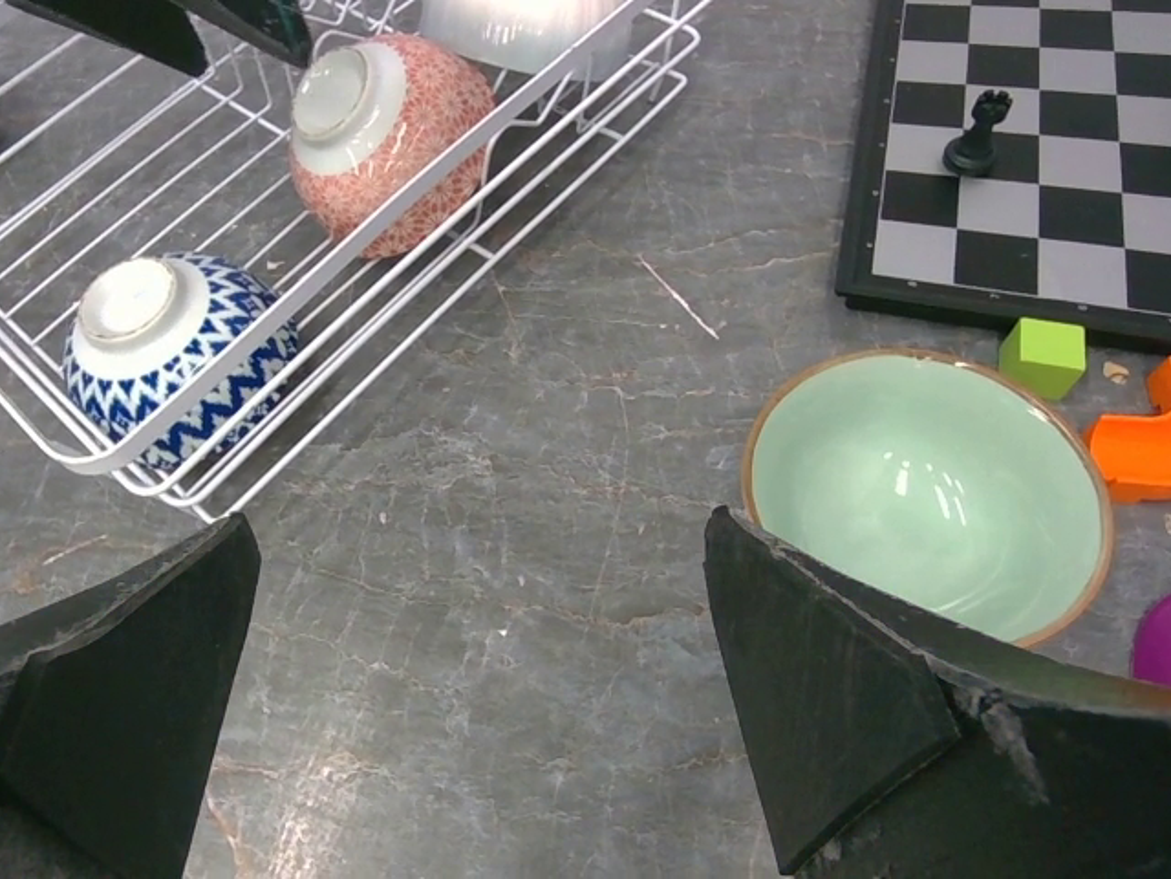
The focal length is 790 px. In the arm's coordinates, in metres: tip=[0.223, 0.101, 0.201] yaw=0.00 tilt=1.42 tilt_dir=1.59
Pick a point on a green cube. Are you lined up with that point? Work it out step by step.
Green cube: pixel (1042, 361)
Going straight down, the gripper lands at: (553, 728)
Error right in the image ≈ 0.218 m
Error up in the image ≈ 0.138 m
Image right, in the arm's axes = (cos(yaw), sin(yaw)) = (cos(0.00), sin(0.00)) = (1.000, 0.000)
Image up, in the arm's axes = (-sin(yaw), cos(yaw)) = (0.000, 1.000)
Move = error right × image right + error up × image up = 0.218 × (1.000, 0.000) + 0.138 × (0.000, 1.000) = (0.218, 0.138) m
Goal = tip + move = (0.223, 0.101) + (0.218, 0.138) = (0.441, 0.239) m
Distance to move = √(0.218² + 0.138²) = 0.258 m
Lined up (within 0.02 m)? 0.258 ≥ 0.02, so no
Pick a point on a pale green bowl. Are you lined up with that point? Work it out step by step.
Pale green bowl: pixel (919, 475)
Going straight down, the gripper lands at: (553, 728)
Error right in the image ≈ 0.149 m
Error up in the image ≈ 0.082 m
Image right, in the arm's axes = (cos(yaw), sin(yaw)) = (cos(0.00), sin(0.00)) = (1.000, 0.000)
Image up, in the arm's axes = (-sin(yaw), cos(yaw)) = (0.000, 1.000)
Move = error right × image right + error up × image up = 0.149 × (1.000, 0.000) + 0.082 × (0.000, 1.000) = (0.149, 0.082) m
Goal = tip + move = (0.223, 0.101) + (0.149, 0.082) = (0.372, 0.183) m
Distance to move = √(0.149² + 0.082²) = 0.170 m
Lined up (within 0.02 m)? 0.170 ≥ 0.02, so no
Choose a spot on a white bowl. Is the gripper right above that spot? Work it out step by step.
White bowl: pixel (520, 44)
Going straight down, the gripper lands at: (553, 728)
Error right in the image ≈ 0.004 m
Error up in the image ≈ 0.303 m
Image right, in the arm's axes = (cos(yaw), sin(yaw)) = (cos(0.00), sin(0.00)) = (1.000, 0.000)
Image up, in the arm's axes = (-sin(yaw), cos(yaw)) = (0.000, 1.000)
Move = error right × image right + error up × image up = 0.004 × (1.000, 0.000) + 0.303 × (0.000, 1.000) = (0.004, 0.303) m
Goal = tip + move = (0.223, 0.101) + (0.004, 0.303) = (0.227, 0.404) m
Distance to move = √(0.004² + 0.303²) = 0.303 m
Lined up (within 0.02 m)? 0.303 ≥ 0.02, so no
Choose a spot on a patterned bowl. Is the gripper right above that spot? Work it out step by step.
Patterned bowl: pixel (169, 306)
Going straight down, the gripper lands at: (553, 728)
Error right in the image ≈ -0.156 m
Error up in the image ≈ 0.167 m
Image right, in the arm's axes = (cos(yaw), sin(yaw)) = (cos(0.00), sin(0.00)) = (1.000, 0.000)
Image up, in the arm's axes = (-sin(yaw), cos(yaw)) = (0.000, 1.000)
Move = error right × image right + error up × image up = -0.156 × (1.000, 0.000) + 0.167 × (0.000, 1.000) = (-0.156, 0.167) m
Goal = tip + move = (0.223, 0.101) + (-0.156, 0.167) = (0.067, 0.268) m
Distance to move = √((-0.156)² + 0.167²) = 0.229 m
Lined up (within 0.02 m)? 0.229 ≥ 0.02, so no
